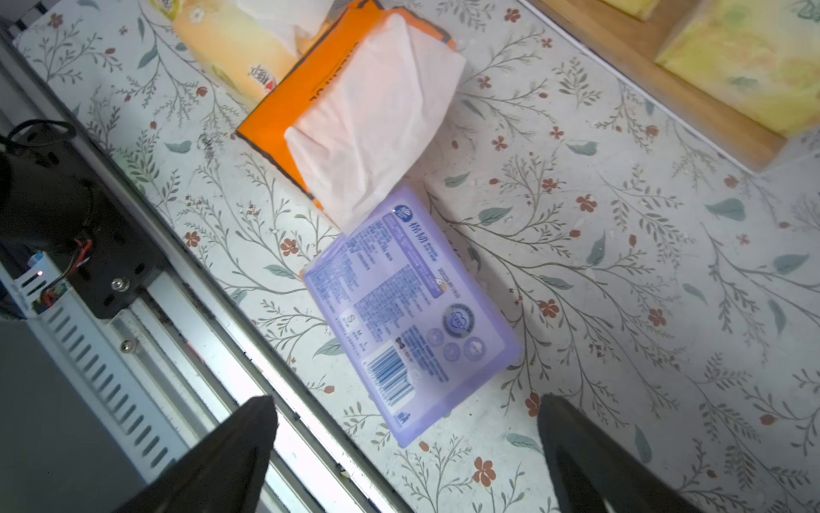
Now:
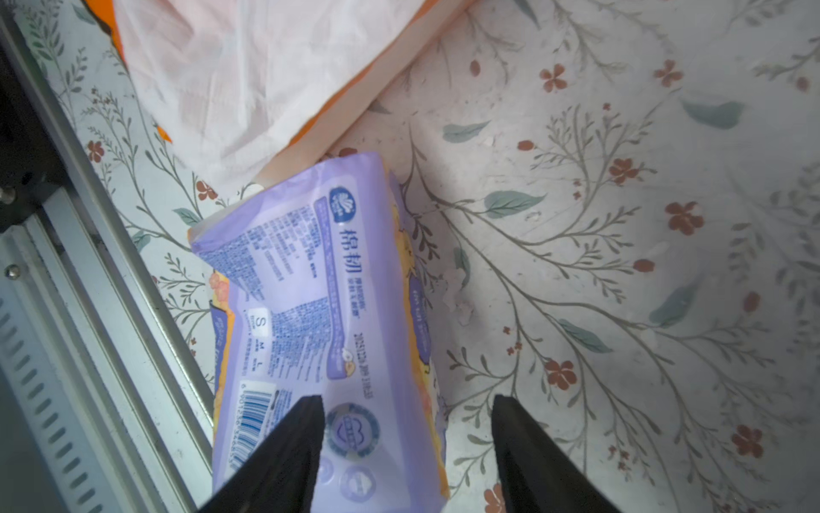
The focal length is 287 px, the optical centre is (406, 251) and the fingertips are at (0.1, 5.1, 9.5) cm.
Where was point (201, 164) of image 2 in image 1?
[340, 215]
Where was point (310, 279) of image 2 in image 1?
[387, 263]
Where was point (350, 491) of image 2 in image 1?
[473, 355]
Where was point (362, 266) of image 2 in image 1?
[428, 237]
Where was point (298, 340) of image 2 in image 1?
[388, 306]
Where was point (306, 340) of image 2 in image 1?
[397, 300]
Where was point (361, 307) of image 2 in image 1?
[436, 255]
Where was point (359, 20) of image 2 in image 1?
[414, 134]
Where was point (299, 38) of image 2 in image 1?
[386, 147]
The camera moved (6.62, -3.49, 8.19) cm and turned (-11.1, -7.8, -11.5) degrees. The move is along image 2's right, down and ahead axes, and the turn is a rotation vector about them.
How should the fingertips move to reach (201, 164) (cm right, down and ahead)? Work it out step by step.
Match in image 1: (340, 215)
Lens distortion: small
Without the rotation = (340, 215) rotated by (11.1, 7.8, 11.5) degrees = (392, 149)
Shift in x = 392 - 201 = 191 px
Pixels from centre = 392 - 406 = -14 px
Depth = (focal length × move right - pixels from centre × move ahead) / shift = (287 × 6.62 - (-14) × 8.19) / 191 = (1899.94 - (-114.66)) / 191 = 2014.6 / 191 = 10.5 cm
Right of the camera ≈ -7.5 cm
Down from the camera ≈ -3.0 cm
From the fingertips = (right, down, depth) - fingertips = (-7.5, -3.0, 10.5) - (0.1, 5.1, 9.5) = (-7.6, -8.1, 1.0) cm
Between the fingers? no
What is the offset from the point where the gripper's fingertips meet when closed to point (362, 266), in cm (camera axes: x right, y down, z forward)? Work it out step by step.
Match in image 1: (428, 237)
Lens distortion: small
Without the rotation = (428, 237) rotated by (11.1, 7.8, 11.5) degrees = (477, 188)
Shift in x = 477 - 362 = 115 px
Pixels from centre = 477 - 406 = 71 px
Depth = (focal length × move right - pixels from centre × move ahead) / shift = (287 × 6.62 - 71 × 8.19) / 115 = (1899.94 - 581.49) / 115 = 1318.45 / 115 = 11.5 cm
Right of the camera = (x - centre x) × depth / focal length = (362 - 406) × 11.5 / 287 = -1.8 cm
Down from the camera = (y - centre y) × depth / focal length = (266 - 251) × 11.5 / 287 = 0.6 cm
From the fingertips = (right, down, depth) - fingertips = (-1.8, 0.6, 11.5) - (0.1, 5.1, 9.5) = (-1.9, -4.5, 2.0) cm
Between the fingers? no
